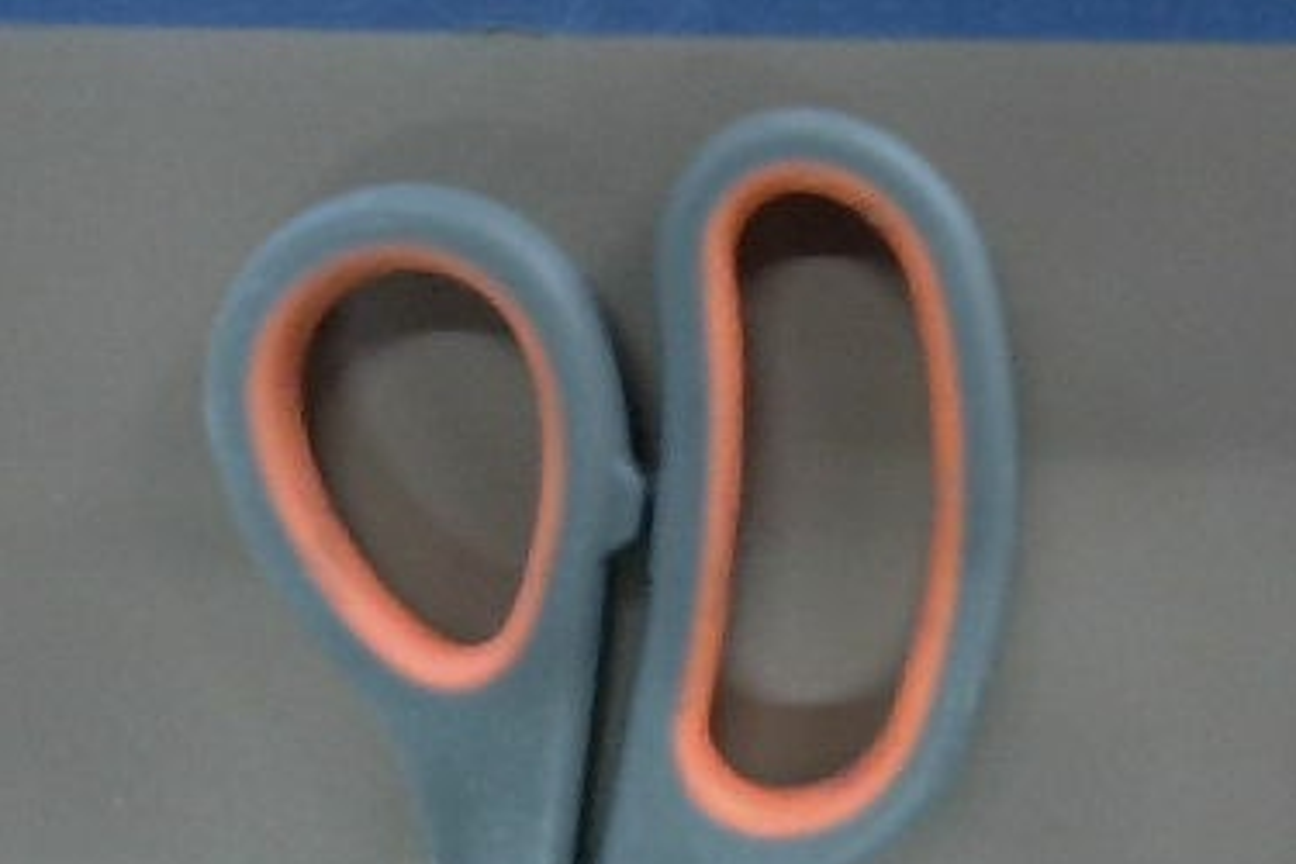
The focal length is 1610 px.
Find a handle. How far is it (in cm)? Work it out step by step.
Pixel: (703, 848)
Endpoints: (647, 634), (983, 676)
Span in the image = sqrt((983 - 647)^2 + (676 - 634)^2) = 339 px
Physical span: about 3.4 cm
Depth = focal length * physical span / span in the image = 1610 * 3.4 / 339 = 16.1 cm
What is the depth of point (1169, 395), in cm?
15.9
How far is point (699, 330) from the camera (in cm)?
15.8
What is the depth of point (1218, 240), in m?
0.157
